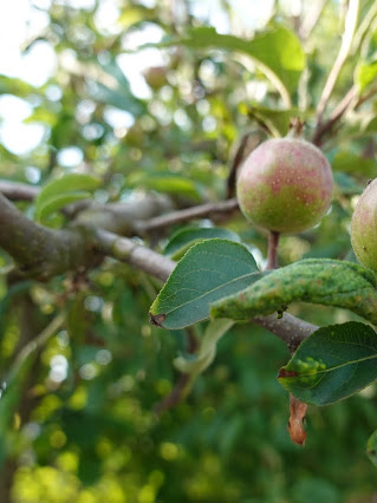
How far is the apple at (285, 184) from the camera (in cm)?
20.7
